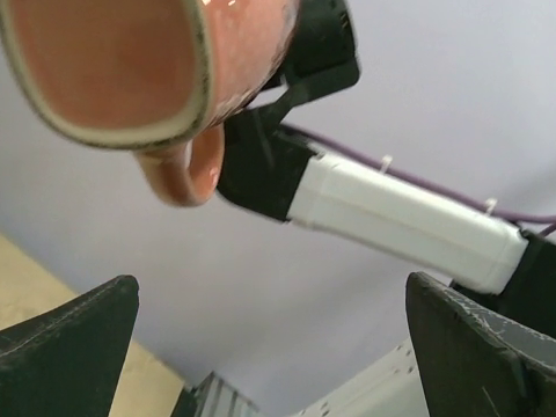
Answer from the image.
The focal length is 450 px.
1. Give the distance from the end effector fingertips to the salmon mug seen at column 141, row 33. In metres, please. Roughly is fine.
Approx. 0.09 m
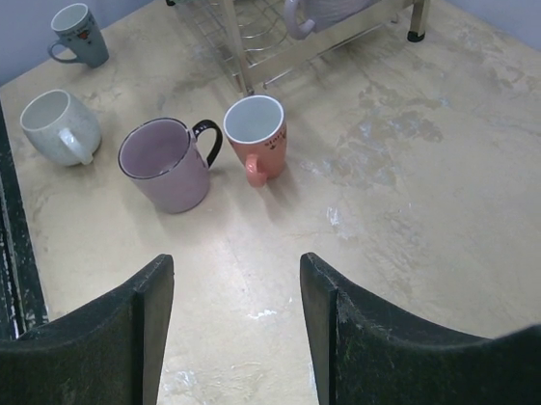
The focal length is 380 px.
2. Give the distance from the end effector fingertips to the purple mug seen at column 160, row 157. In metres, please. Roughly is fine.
Approx. 0.37 m
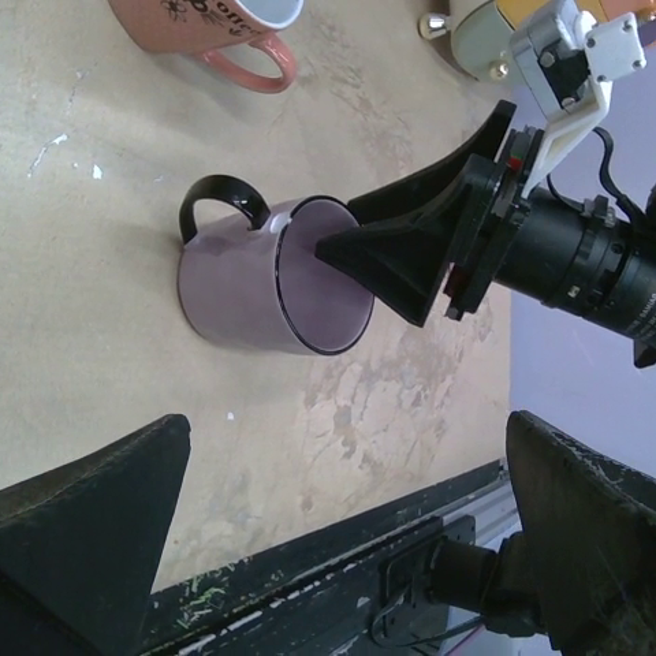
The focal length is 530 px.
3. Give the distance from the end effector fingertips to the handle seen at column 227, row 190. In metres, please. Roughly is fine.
Approx. 0.16 m
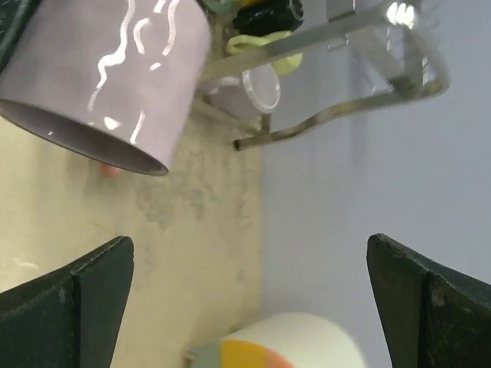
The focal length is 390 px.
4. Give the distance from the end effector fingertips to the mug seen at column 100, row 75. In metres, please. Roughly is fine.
Approx. 0.10 m
